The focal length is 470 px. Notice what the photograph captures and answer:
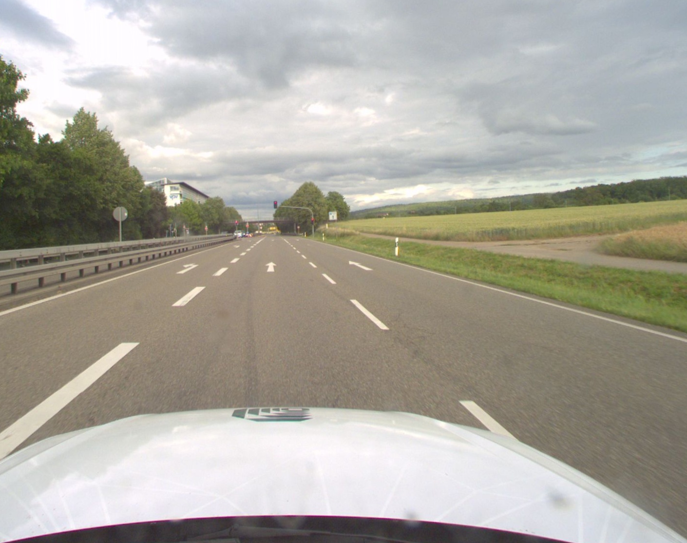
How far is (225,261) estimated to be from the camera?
905 inches

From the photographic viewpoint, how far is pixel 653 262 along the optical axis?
1843cm

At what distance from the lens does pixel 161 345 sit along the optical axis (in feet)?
20.1

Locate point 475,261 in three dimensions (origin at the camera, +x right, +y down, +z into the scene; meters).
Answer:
(5.80, -0.55, 23.11)

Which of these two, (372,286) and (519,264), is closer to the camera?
(372,286)

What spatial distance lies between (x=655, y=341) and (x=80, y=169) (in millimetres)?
48543

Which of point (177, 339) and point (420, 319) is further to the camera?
point (420, 319)

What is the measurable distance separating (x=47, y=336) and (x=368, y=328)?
475 cm

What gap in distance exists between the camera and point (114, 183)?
43456 millimetres

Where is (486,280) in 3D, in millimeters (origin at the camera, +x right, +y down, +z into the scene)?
(3742, 194, 13795)

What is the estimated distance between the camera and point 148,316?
26.5 feet

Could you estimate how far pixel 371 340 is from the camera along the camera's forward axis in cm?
651

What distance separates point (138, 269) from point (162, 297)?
8.38 metres

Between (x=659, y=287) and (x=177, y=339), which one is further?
(x=659, y=287)

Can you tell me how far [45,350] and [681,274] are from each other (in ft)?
50.2

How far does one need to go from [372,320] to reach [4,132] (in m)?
27.0

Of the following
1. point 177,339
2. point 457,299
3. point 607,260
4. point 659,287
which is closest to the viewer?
point 177,339

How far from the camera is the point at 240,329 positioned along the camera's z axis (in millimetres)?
7025

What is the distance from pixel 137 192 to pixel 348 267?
3473 centimetres

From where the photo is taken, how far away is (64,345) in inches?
232

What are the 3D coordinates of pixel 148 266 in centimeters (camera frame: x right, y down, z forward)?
(-848, -19, 1935)

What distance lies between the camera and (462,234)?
3809 cm

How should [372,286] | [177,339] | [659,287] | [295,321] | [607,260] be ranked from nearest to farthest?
[177,339] → [295,321] → [372,286] → [659,287] → [607,260]
